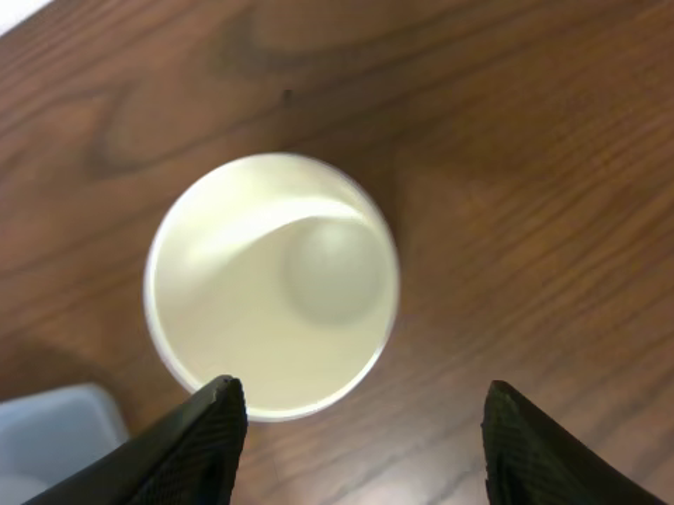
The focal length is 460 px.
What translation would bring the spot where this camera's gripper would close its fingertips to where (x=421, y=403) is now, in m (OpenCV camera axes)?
(0.034, 0.033, 0.109)

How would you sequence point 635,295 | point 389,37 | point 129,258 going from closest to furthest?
point 635,295 → point 389,37 → point 129,258

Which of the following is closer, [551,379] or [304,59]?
[551,379]

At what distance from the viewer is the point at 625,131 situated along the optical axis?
0.601 feet

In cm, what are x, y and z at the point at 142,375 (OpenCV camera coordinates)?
(-9.9, 6.3, 23.6)

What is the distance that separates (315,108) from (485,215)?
0.304ft

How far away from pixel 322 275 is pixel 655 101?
0.519 ft

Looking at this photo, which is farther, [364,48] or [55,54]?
[55,54]

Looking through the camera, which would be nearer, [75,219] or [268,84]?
[268,84]

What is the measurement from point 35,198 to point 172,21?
0.392 ft

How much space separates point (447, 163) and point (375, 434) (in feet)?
0.418

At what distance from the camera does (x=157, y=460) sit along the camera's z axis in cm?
6.7

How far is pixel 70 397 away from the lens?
9.44 inches

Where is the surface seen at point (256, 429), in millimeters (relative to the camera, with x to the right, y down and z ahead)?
(-39, 86, 222)

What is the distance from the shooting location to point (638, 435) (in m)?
0.182

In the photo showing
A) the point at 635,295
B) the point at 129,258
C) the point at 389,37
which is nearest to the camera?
the point at 635,295

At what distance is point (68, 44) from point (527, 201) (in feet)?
0.812

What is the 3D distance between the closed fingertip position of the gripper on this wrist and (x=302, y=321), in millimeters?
110

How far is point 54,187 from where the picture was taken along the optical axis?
0.815 feet

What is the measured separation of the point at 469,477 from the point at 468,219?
114mm

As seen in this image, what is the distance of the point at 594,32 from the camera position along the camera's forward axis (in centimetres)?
18.6

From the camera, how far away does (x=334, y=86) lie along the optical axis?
0.697 ft

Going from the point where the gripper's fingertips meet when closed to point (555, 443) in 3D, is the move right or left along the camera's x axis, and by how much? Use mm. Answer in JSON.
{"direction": "right", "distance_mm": 29}

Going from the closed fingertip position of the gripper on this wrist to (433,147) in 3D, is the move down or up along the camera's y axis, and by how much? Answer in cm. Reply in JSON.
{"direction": "up", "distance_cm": 8.1}

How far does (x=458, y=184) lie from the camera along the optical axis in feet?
0.654

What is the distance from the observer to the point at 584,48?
0.613 feet

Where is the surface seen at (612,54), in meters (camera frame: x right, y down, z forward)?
(0.116, -0.084, 0.184)
